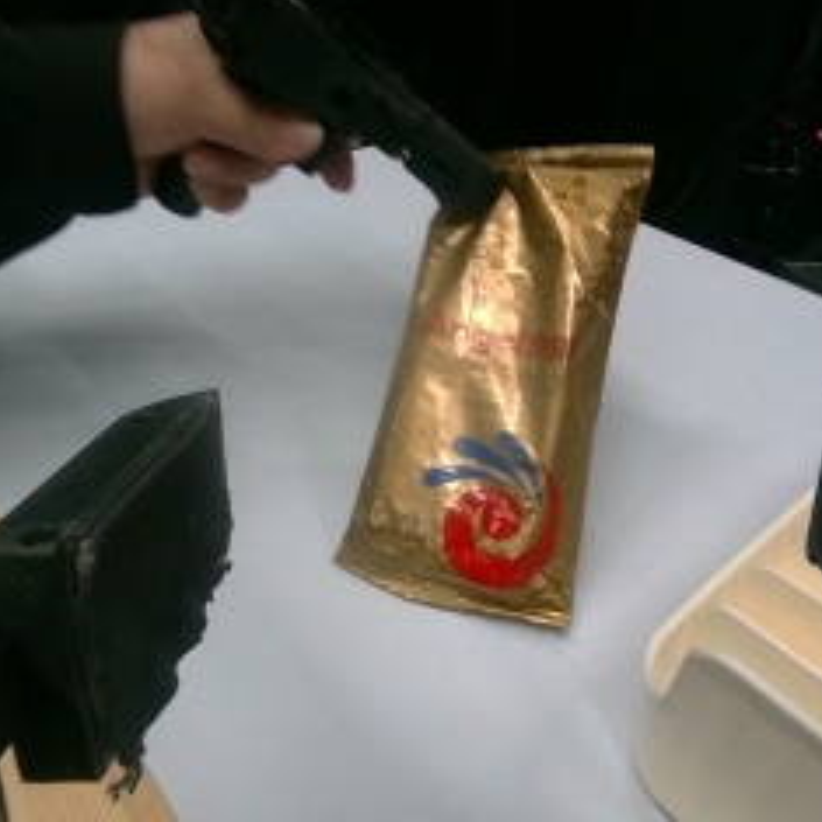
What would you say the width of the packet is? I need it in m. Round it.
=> 0.08 meters.
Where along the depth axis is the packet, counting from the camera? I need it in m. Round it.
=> 0.30 meters.
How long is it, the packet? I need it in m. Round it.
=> 0.19 meters.
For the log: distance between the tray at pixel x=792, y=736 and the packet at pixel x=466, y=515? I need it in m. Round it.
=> 0.15 meters.
